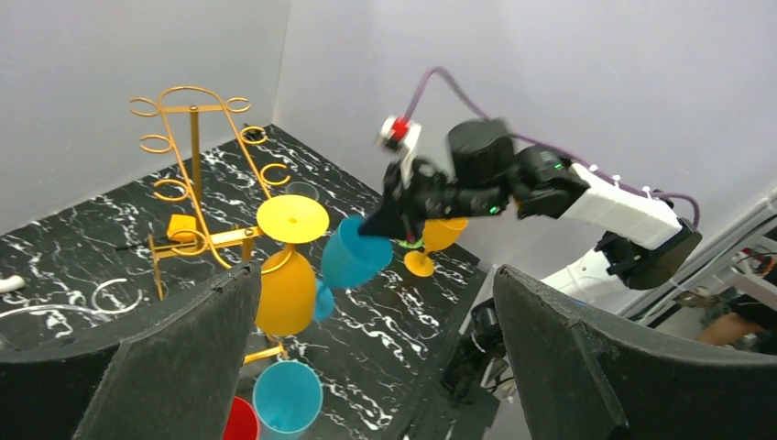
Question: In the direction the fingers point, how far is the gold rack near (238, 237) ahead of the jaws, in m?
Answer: ~0.160 m

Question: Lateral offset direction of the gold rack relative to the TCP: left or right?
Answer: left

